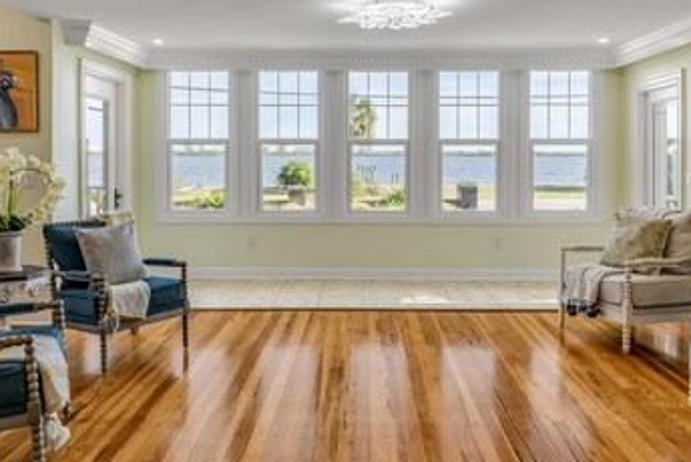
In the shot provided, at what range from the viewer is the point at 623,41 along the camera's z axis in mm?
5850

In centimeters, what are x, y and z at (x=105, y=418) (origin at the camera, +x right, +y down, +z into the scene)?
(-124, 95, 335)

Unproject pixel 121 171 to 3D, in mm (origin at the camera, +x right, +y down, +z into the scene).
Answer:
(-2320, -634, 6442)

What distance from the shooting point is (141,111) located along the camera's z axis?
6746mm

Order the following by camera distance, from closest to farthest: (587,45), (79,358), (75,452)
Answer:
(75,452)
(79,358)
(587,45)

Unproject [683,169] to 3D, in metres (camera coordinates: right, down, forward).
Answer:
(2.97, -0.55, 5.34)

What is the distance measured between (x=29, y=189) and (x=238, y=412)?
8.61 feet

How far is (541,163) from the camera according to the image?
22.1 ft

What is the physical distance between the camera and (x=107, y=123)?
6.22 meters

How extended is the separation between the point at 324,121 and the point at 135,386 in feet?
12.4

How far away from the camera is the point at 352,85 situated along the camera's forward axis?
672cm

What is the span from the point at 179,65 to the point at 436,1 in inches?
135

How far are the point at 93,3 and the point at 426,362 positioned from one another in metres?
3.44

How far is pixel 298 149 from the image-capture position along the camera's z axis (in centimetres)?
684

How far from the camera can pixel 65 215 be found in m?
5.10

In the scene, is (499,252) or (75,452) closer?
(75,452)

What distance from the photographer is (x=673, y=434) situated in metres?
3.11

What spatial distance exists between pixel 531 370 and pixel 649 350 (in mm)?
1051

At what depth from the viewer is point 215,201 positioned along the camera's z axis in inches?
273

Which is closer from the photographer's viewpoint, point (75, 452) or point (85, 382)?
point (75, 452)

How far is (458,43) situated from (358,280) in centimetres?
272

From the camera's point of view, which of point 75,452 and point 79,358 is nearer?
point 75,452

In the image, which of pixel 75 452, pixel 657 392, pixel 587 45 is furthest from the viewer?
pixel 587 45
